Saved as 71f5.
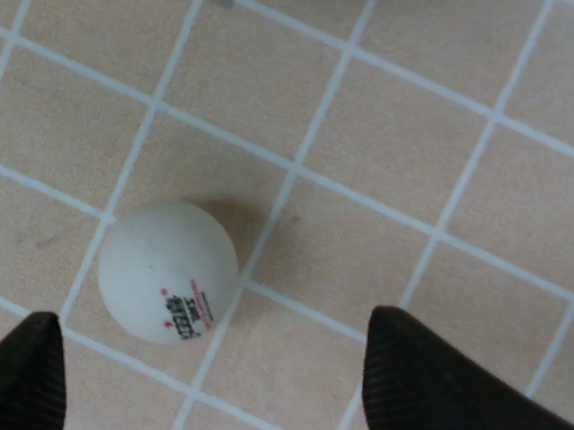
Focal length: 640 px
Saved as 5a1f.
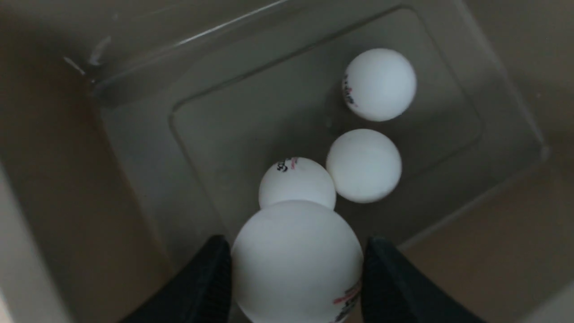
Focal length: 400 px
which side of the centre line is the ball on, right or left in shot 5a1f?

right

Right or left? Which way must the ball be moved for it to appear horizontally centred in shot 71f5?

right

